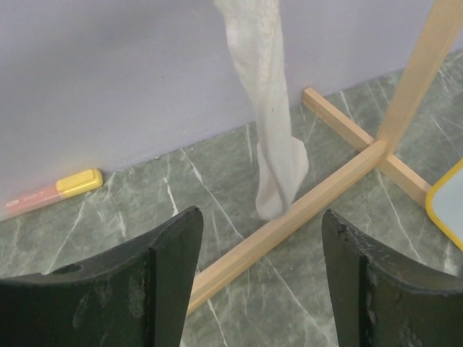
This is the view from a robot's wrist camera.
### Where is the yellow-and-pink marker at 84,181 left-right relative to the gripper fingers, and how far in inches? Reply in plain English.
The left/right gap between the gripper fingers and the yellow-and-pink marker at 84,181 measures 8.3 inches left.

